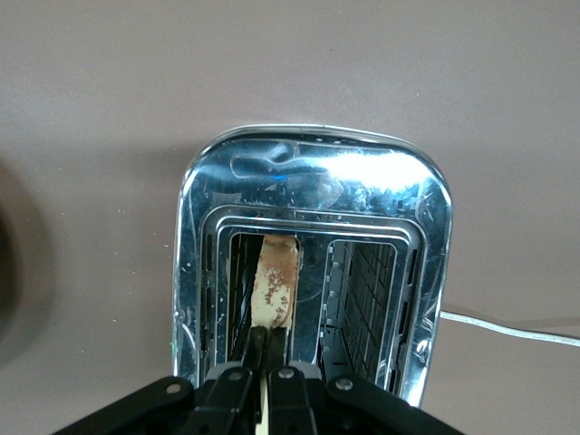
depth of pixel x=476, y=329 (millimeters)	397
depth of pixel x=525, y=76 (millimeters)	336
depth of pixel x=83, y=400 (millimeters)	416
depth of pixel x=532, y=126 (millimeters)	346
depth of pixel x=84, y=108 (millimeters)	340
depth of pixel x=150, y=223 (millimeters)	367
